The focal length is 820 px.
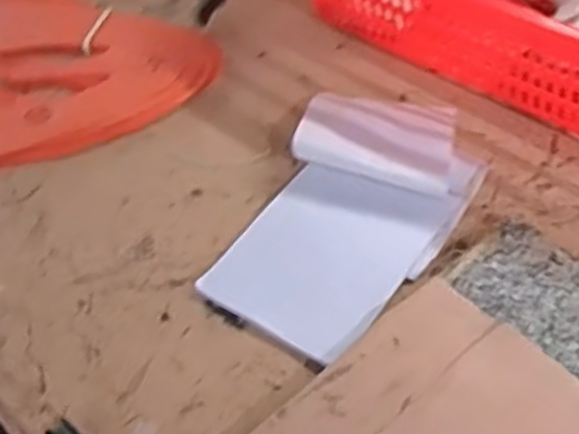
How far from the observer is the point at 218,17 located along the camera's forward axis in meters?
0.81

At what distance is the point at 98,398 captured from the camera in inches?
22.08

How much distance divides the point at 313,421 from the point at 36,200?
0.980 feet

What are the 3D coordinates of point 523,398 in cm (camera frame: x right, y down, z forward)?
(14.9, 11.5, 51.5)

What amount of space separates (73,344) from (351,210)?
0.22 meters

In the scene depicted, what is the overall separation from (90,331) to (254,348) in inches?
4.52

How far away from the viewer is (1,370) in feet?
1.90

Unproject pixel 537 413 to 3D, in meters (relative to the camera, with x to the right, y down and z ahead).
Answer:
(0.155, 0.122, 0.506)

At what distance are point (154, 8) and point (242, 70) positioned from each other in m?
0.14

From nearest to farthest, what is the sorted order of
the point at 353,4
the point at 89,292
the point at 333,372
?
the point at 333,372
the point at 89,292
the point at 353,4

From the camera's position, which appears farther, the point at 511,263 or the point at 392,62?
the point at 392,62

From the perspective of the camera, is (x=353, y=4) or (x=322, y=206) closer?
(x=322, y=206)

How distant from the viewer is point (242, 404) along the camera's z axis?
21.78 inches

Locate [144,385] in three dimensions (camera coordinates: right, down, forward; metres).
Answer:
(-0.094, 0.111, 0.565)

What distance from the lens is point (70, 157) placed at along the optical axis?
69.7cm

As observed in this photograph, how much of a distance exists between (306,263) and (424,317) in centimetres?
9.7

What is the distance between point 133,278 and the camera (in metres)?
0.62

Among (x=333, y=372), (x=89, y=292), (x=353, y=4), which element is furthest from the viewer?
(x=353, y=4)

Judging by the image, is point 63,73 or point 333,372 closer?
point 333,372

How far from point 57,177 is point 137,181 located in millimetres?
64

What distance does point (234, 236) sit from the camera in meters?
0.64

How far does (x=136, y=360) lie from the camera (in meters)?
0.58

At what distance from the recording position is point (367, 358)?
54.3 centimetres
